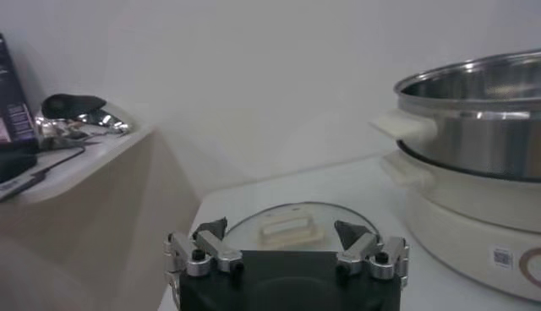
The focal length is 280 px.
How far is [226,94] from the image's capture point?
0.643 metres

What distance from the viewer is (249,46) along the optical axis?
60.7 centimetres

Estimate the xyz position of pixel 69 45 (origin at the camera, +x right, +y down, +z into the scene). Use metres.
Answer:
(-0.444, -0.244, 0.604)

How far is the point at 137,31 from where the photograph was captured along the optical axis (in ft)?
1.954

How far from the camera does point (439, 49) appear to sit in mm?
605

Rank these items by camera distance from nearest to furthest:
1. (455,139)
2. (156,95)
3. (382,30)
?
(455,139) < (382,30) < (156,95)

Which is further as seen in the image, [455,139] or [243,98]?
[243,98]

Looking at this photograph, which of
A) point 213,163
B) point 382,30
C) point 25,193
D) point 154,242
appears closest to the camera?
point 25,193

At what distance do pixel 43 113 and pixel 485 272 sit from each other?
2.628 feet

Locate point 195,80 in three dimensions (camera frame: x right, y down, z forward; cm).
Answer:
(-17.4, -17.2, 63.2)

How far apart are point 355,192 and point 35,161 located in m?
0.600

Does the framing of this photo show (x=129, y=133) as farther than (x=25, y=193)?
Yes

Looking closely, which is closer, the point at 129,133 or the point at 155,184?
the point at 129,133

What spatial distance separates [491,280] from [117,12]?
771 millimetres

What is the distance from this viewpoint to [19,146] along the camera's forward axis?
2.053 ft

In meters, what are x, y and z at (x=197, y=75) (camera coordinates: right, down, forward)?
(-0.169, -0.183, 0.628)

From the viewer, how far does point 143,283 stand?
0.836 meters

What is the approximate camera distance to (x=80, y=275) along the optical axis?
32.53 inches

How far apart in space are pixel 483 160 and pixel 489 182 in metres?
0.021

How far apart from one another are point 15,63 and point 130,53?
26.1cm

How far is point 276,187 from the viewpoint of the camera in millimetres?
656

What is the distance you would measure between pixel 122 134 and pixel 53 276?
22.53 inches

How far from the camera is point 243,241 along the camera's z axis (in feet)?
1.603
